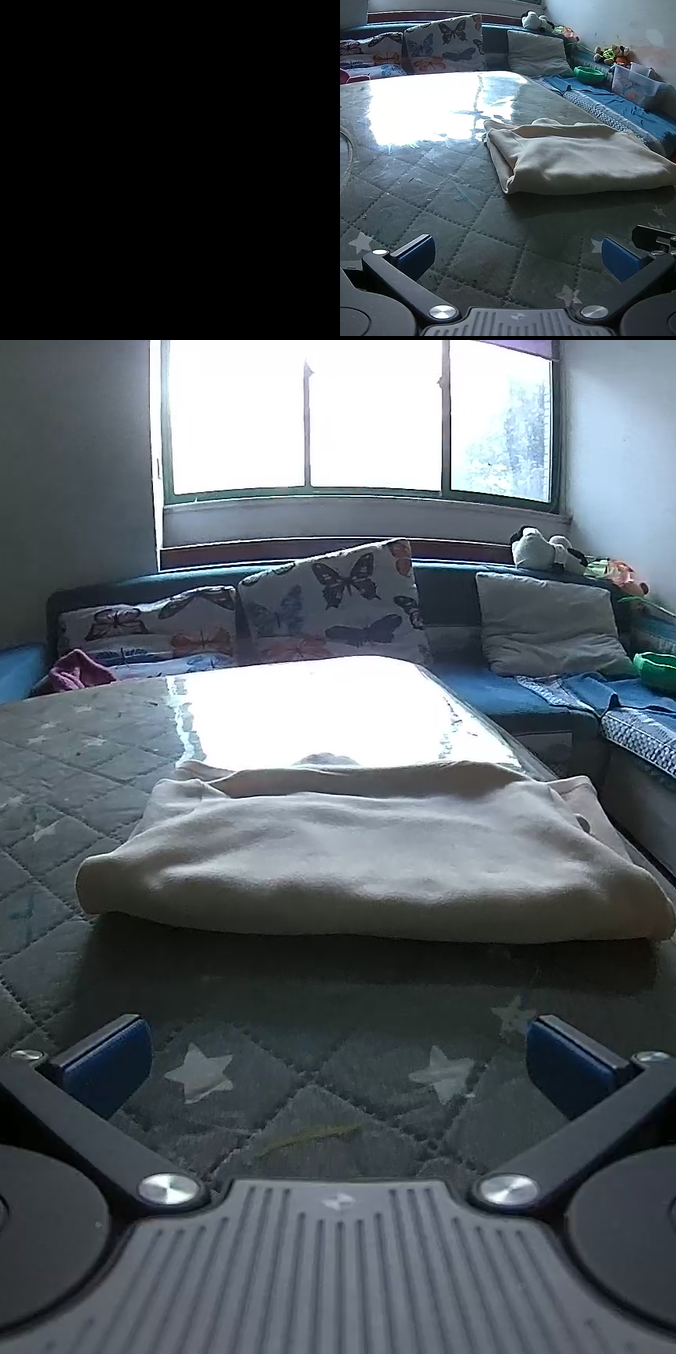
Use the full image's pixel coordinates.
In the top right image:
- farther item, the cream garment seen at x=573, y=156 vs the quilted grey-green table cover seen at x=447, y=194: the cream garment
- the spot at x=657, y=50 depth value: 1789 mm
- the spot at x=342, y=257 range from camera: 179 mm
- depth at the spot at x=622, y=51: 2019 mm
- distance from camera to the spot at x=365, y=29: 1490 mm
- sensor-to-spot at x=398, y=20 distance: 1887 mm
